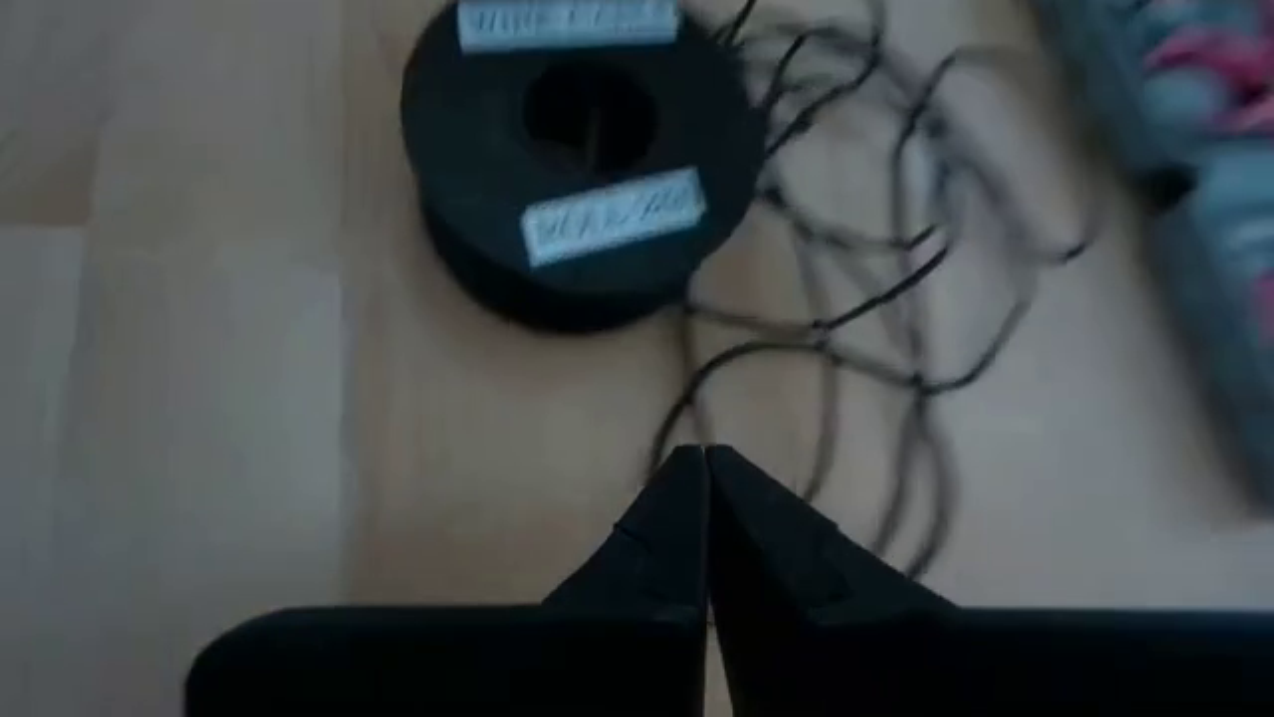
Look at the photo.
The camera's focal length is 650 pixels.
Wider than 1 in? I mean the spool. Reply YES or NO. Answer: YES.
